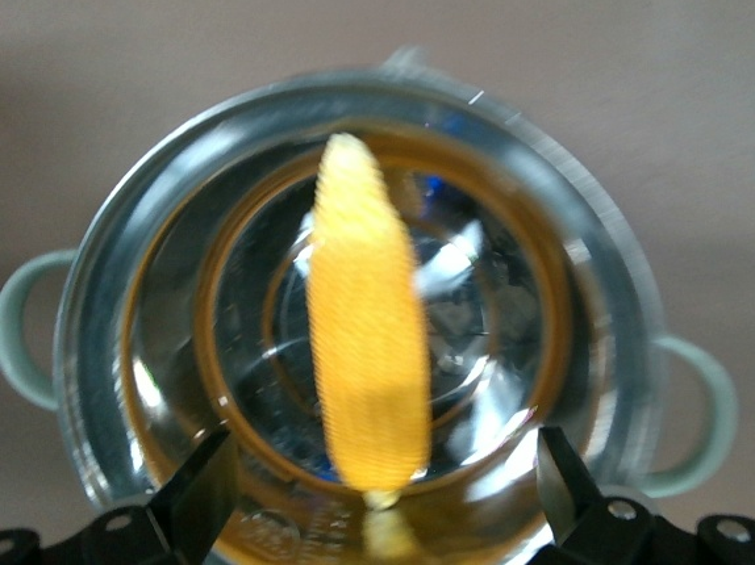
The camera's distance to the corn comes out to 20.2 centimeters.
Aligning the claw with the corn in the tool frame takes 1.3 centimeters left and 3.4 centimeters up.
